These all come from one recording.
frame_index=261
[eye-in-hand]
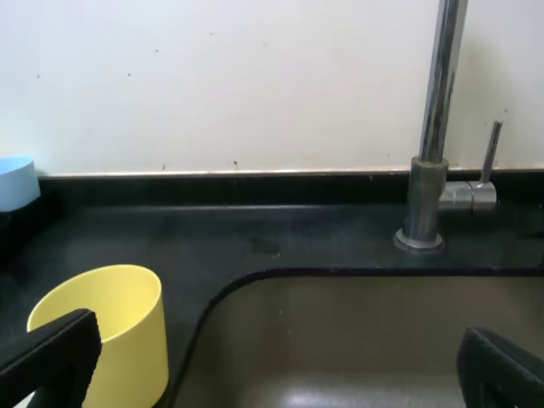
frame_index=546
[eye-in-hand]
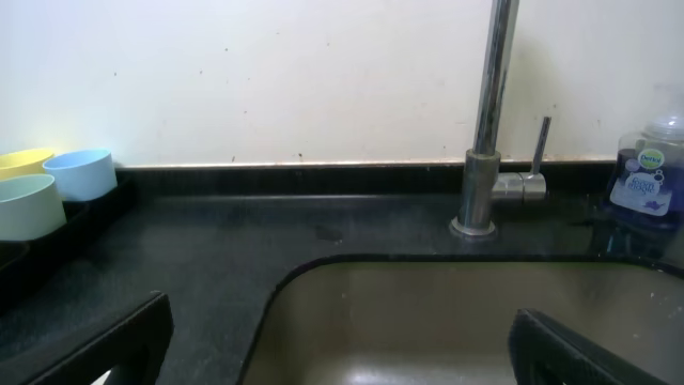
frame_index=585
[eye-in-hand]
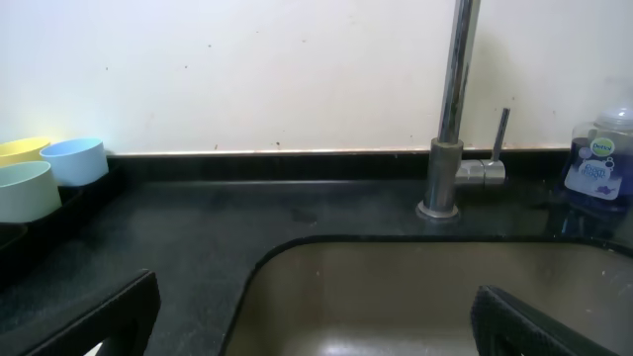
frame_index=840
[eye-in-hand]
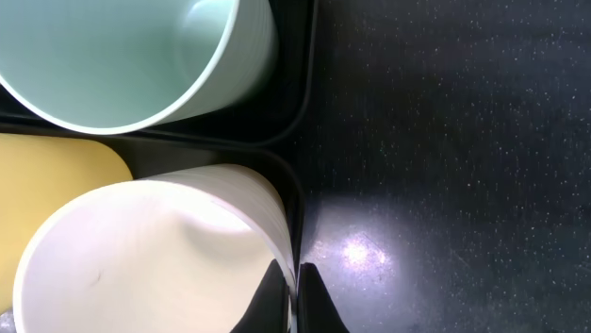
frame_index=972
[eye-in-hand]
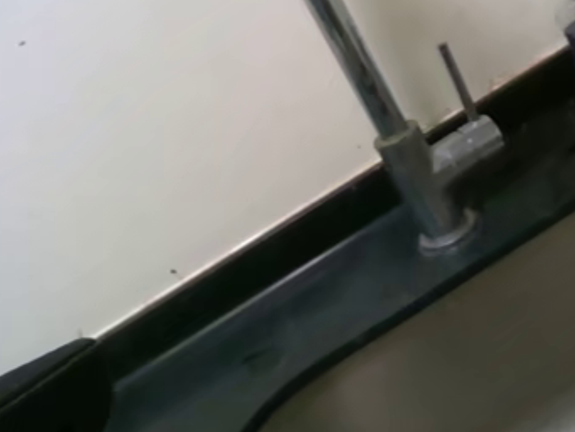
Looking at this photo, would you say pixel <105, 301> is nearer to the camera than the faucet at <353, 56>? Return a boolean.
false
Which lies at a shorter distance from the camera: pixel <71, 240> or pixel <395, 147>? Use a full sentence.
Looking at pixel <71, 240> and pixel <395, 147>, the camera sits closer to pixel <395, 147>.
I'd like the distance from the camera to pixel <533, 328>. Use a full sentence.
Pixel <533, 328> lies at roughly 0.413 m from the camera.
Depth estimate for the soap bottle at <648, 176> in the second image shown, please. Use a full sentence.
Looking through the camera, the soap bottle at <648, 176> in the second image shown is about 0.423 m away.
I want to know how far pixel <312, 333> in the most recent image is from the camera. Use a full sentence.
The distance from the camera to pixel <312, 333> in the most recent image is 0.446 m.
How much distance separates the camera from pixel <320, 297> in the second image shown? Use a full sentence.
The camera's distance to pixel <320, 297> in the second image shown comes out to 0.395 m.
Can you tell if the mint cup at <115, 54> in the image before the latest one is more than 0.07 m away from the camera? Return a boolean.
true
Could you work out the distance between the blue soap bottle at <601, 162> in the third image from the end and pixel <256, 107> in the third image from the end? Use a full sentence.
The segment joining the blue soap bottle at <601, 162> in the third image from the end and pixel <256, 107> in the third image from the end has a length of 0.478 m.
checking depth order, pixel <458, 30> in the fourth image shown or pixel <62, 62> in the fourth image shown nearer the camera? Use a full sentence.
Measured from the camera, the closer of pixel <458, 30> in the fourth image shown and pixel <62, 62> in the fourth image shown is pixel <62, 62> in the fourth image shown.
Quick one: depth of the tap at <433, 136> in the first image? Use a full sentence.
The distance between the lens and the tap at <433, 136> in the first image is 0.377 m.
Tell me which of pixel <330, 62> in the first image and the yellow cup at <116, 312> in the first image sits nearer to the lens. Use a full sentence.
Depth-wise, of pixel <330, 62> in the first image and the yellow cup at <116, 312> in the first image, the nearer is the yellow cup at <116, 312> in the first image.
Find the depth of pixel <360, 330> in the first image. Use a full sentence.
The distance between the lens and pixel <360, 330> in the first image is 0.418 m.
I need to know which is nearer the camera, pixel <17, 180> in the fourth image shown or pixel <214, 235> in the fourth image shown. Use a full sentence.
In the comparison between pixel <17, 180> in the fourth image shown and pixel <214, 235> in the fourth image shown, the closer to the camera is pixel <17, 180> in the fourth image shown.
